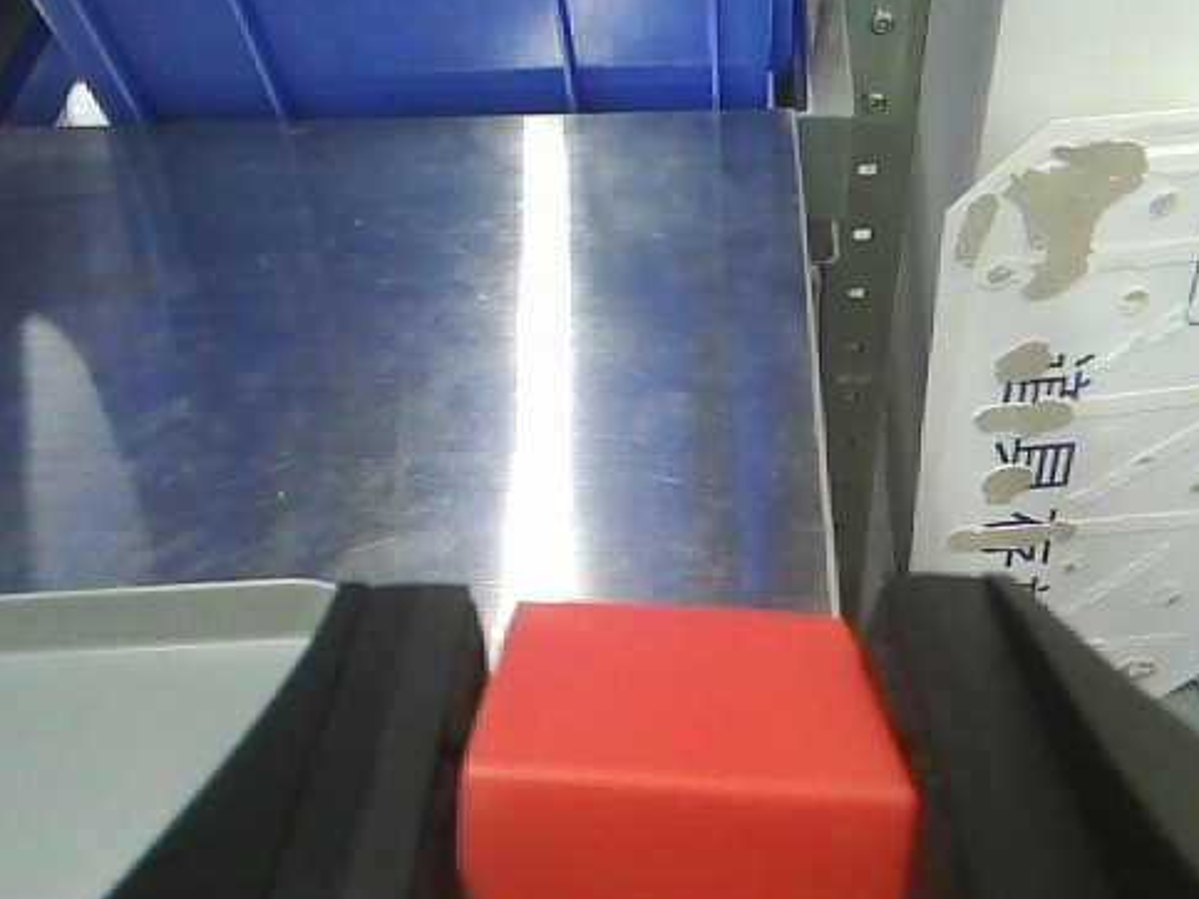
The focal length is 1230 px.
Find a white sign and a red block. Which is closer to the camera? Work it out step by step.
White sign: at (1170, 376), depth ≈ 94.3 cm
Red block: at (678, 783), depth ≈ 8.6 cm
Depths: 8.6 < 94.3
Closer: red block
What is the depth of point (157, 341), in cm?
46.3
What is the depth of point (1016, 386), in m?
0.940
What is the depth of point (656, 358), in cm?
44.3
